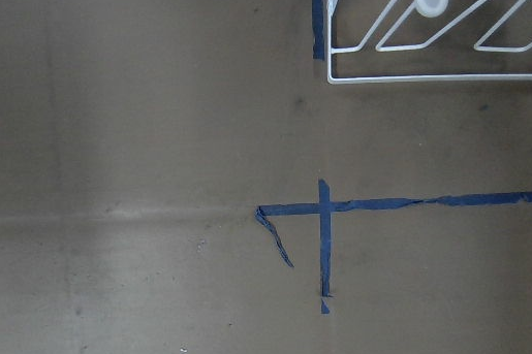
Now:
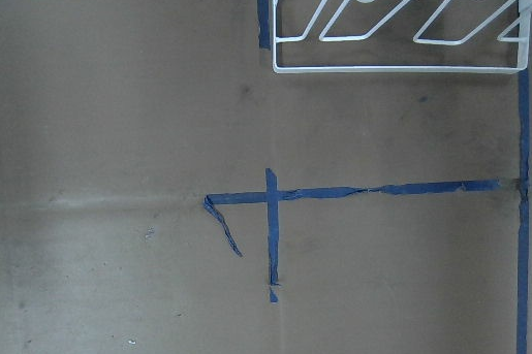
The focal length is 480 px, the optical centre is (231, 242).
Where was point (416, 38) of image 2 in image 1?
[478, 46]
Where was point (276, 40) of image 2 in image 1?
[331, 51]
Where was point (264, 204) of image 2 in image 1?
[317, 216]
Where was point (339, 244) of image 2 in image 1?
[393, 256]
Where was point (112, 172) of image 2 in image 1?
[166, 184]
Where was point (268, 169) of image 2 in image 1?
[321, 180]
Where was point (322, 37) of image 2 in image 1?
[379, 47]
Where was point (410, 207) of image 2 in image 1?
[469, 220]
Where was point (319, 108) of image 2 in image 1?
[374, 119]
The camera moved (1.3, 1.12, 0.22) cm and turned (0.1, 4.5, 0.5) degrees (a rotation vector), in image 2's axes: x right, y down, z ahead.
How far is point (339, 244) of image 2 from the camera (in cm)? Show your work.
Same point in image 1: (393, 256)
Lens distortion: small
With the camera's turn undone = (393, 256) rotated by (-0.1, -4.5, -0.5) degrees = (352, 255)
Shift in x = 352 - 339 = 13 px
Pixels from centre = 352 - 231 = 121 px
Depth = (focal length × move right - pixels from centre × move ahead) / shift = (480 × 1.3 - 121 × 0.22) / 13 = (624 - 26.62) / 13 = 597.38 / 13 = 46.0 cm
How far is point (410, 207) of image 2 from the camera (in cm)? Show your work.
Same point in image 1: (469, 220)
Lens distortion: small
With the camera's turn undone = (469, 220) rotated by (-0.1, -4.5, -0.5) degrees = (423, 220)
Shift in x = 423 - 410 = 13 px
Pixels from centre = 423 - 231 = 192 px
Depth = (focal length × move right - pixels from centre × move ahead) / shift = (480 × 1.3 - 192 × 0.22) / 13 = (624 - 42.24) / 13 = 581.76 / 13 = 44.8 cm
